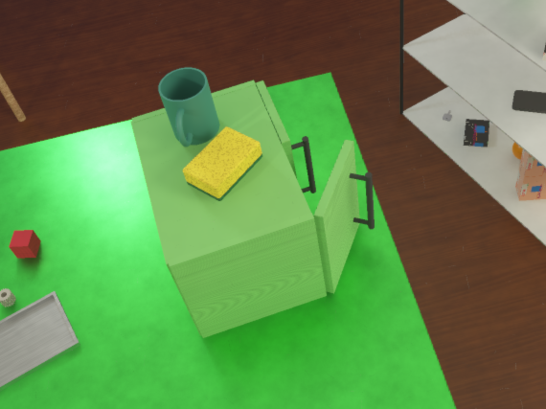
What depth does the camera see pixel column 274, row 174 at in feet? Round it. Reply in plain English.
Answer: 3 feet or so.
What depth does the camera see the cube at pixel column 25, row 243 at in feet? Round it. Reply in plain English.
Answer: 4 feet or so.
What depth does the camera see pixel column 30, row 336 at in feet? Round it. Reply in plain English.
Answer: 4 feet or so.
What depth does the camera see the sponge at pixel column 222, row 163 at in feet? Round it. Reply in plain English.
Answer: 3 feet or so.
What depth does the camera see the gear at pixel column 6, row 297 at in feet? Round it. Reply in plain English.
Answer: 4 feet or so.
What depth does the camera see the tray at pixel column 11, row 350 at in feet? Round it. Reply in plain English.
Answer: 4 feet or so.
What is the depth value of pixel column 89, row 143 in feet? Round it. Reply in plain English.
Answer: It's about 5 feet away.
